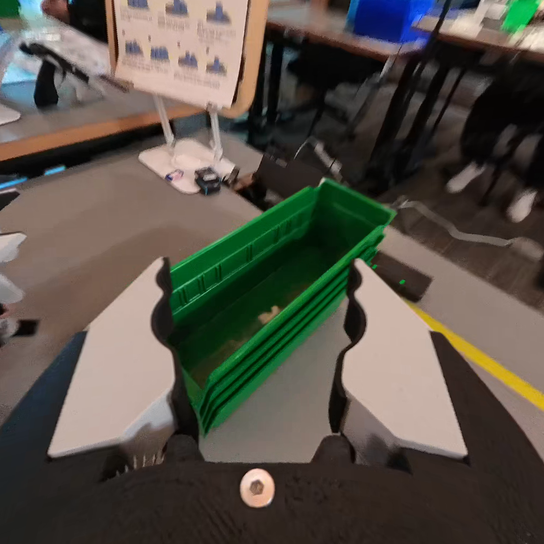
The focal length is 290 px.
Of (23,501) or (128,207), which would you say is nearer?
(23,501)

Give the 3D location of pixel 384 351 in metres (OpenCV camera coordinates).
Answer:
(0.031, 0.022, 0.082)

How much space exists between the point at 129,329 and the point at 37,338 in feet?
1.398

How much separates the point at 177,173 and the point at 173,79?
180 mm

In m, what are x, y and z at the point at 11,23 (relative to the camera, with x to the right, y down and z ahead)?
(-1.072, -1.011, 1.207)

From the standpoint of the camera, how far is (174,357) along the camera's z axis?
0.078 metres

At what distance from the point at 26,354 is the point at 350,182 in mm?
2044

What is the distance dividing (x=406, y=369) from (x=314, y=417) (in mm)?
327

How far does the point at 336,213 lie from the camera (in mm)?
403

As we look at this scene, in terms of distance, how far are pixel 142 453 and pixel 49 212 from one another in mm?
676

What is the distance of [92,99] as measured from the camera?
766 millimetres

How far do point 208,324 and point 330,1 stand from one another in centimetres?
290.4

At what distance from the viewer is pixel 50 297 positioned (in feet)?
1.449

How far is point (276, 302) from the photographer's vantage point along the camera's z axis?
39.7cm

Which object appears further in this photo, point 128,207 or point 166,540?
point 128,207

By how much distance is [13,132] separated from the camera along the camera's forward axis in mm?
612

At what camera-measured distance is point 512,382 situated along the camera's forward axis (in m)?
0.424

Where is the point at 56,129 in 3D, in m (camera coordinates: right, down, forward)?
(-0.472, -0.309, 0.638)

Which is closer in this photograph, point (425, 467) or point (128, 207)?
point (425, 467)

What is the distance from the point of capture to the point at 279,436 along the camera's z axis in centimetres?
34.4

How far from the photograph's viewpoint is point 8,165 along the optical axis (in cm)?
62.9
